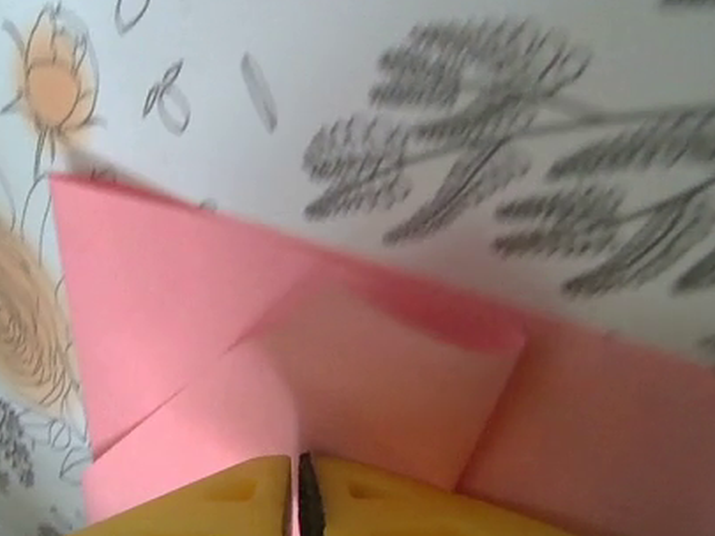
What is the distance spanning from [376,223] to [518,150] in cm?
1.8

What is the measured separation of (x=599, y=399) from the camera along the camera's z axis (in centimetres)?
6.8

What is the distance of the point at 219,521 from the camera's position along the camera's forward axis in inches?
2.81

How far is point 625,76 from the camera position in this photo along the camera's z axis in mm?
56

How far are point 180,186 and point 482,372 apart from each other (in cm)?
4.5

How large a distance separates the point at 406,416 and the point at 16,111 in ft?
0.249

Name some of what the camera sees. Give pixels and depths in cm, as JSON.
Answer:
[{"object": "paper", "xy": [380, 365], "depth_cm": 8.1}]

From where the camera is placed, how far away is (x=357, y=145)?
72mm

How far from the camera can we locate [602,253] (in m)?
0.063

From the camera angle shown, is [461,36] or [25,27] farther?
[25,27]

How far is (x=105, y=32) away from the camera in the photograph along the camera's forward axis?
86mm

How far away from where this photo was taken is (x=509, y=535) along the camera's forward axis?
7.0cm

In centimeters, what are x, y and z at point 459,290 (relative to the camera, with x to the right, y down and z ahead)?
(1.0, 0.2, 7.2)

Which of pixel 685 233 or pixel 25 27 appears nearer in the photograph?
pixel 685 233

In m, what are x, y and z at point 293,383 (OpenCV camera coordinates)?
(-0.008, 0.015, 0.090)

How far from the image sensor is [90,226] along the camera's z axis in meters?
0.102

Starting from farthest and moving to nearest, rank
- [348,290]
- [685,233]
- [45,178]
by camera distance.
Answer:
[45,178] → [348,290] → [685,233]

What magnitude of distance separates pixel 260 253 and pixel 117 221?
27 mm
